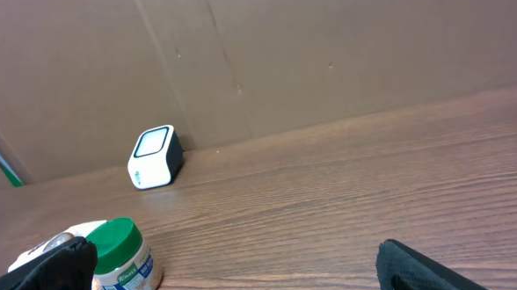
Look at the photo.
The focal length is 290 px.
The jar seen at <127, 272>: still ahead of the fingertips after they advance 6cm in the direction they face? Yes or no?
yes
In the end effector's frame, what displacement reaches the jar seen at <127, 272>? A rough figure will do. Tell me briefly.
Shift 5in to the left, 7in down and 6in forward.
